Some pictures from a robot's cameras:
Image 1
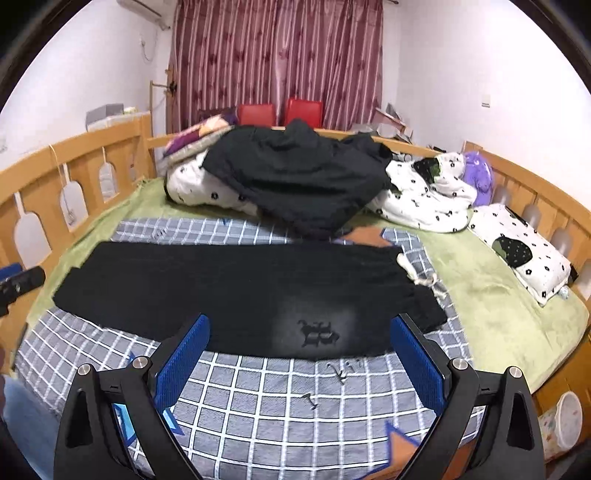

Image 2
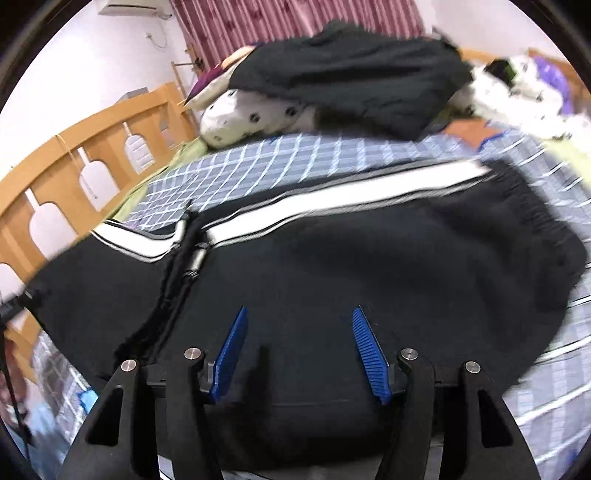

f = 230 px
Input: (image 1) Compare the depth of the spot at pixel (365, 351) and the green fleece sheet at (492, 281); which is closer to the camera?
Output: the spot at pixel (365, 351)
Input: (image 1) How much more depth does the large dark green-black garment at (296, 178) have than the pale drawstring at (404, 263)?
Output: 0.104 meters
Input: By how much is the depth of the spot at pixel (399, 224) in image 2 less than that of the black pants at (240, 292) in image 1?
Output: 0.271 meters
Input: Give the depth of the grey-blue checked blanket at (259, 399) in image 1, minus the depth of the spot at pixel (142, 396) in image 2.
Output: 0.237 meters
